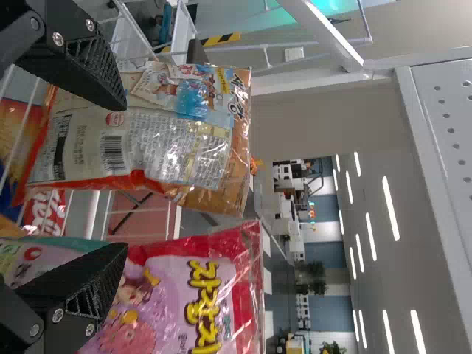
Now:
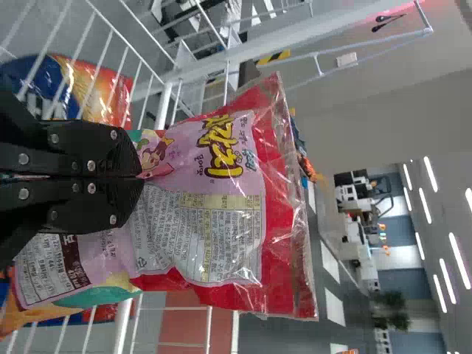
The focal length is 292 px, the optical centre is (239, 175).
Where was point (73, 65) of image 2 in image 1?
out of view
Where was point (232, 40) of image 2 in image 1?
[181, 14]
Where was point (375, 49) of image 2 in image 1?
[320, 48]
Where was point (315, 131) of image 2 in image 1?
[258, 121]
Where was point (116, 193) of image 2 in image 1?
moved
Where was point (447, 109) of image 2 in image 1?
[376, 113]
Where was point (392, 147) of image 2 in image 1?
[327, 141]
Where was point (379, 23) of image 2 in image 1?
hidden
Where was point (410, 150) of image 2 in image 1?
[342, 145]
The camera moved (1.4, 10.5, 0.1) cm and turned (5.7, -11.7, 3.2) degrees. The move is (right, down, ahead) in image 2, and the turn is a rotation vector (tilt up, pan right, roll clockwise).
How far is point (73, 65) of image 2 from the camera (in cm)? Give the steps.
In image 1: out of view, so can't triangulate
Depth by eye ~ 31.4 cm
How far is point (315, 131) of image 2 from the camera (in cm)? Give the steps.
In image 1: (258, 121)
Lens distortion: small
Corrected for the turn = (258, 121) rotated by (-5.7, 11.7, -3.2) degrees = (317, 147)
Shift in y = 147 - 131 = 16 px
Pixels from centre = 147 - 175 = -28 px
Depth = (focal length * move down - pixels from centre * move ahead) / shift = (292 * 10.5 - (-28) * 0.1) / 16 = (3066 - (-2.8)) / 16 = 3068.8 / 16 = 191.8 cm
